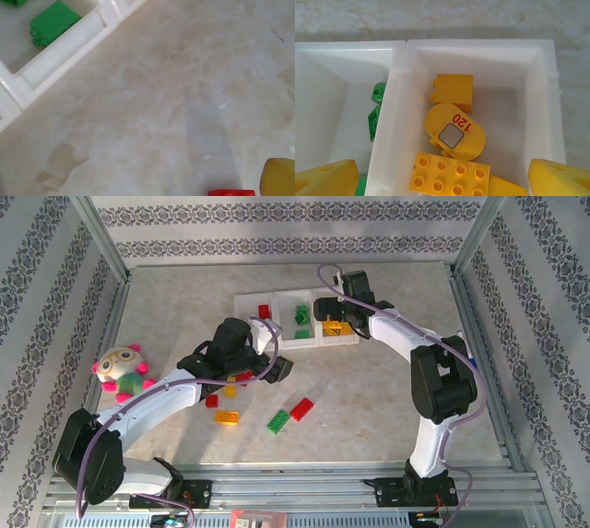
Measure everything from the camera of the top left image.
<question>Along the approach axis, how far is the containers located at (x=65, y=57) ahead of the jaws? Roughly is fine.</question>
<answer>17 centimetres</answer>
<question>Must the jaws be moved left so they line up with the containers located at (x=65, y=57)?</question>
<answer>Yes</answer>
